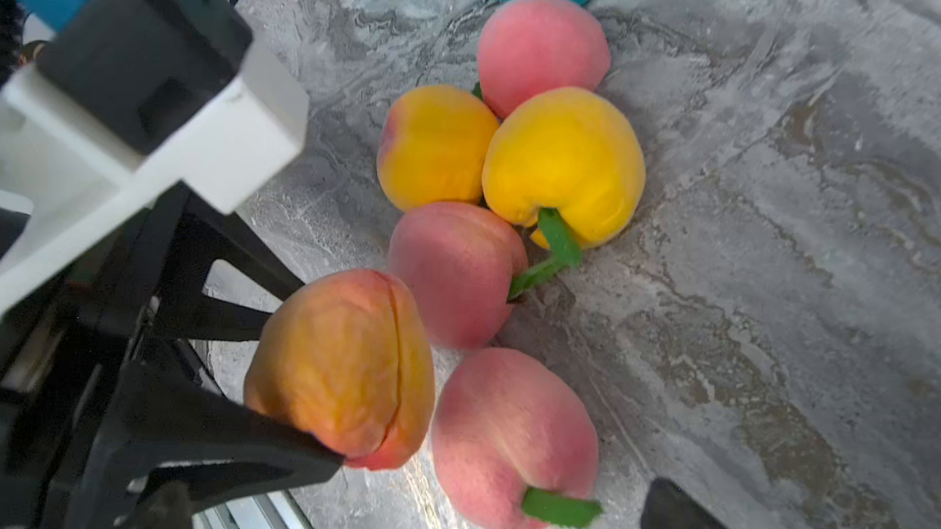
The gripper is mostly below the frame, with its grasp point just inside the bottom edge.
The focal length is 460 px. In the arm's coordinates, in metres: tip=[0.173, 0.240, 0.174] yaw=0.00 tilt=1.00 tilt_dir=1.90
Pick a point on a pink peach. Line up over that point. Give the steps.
Pink peach: pixel (511, 435)
Spot straight below the gripper: (540, 501)
Gap right in the picture ~ -0.007 m
Gap up in the picture ~ 0.021 m
Picture right, in the arm's axes = (cos(yaw), sin(yaw)) = (cos(0.00), sin(0.00)) = (1.000, 0.000)
Picture up, in the arm's axes = (-sin(yaw), cos(yaw)) = (0.000, 1.000)
Move = gap right * picture right + gap up * picture up = -0.007 * (1.000, 0.000) + 0.021 * (0.000, 1.000) = (-0.007, 0.021) m
Goal = tip + move = (0.173, 0.240) + (-0.007, 0.021) = (0.166, 0.261) m
Distance to move = sqrt((-0.007)**2 + 0.021**2) = 0.022 m
Lined up to begin with (within 0.02 m)? 0.022 >= 0.02, so no
